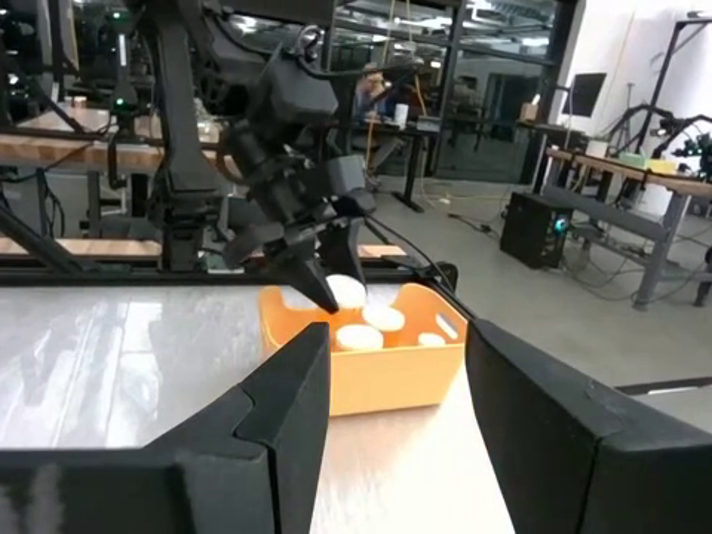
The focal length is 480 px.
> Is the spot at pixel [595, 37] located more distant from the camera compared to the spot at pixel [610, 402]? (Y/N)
Y
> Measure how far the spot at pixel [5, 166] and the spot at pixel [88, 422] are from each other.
approx. 1.40 meters
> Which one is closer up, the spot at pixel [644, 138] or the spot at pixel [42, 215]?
the spot at pixel [42, 215]
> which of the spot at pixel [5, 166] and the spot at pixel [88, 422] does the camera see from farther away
the spot at pixel [5, 166]
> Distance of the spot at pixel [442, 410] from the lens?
approx. 0.48 meters
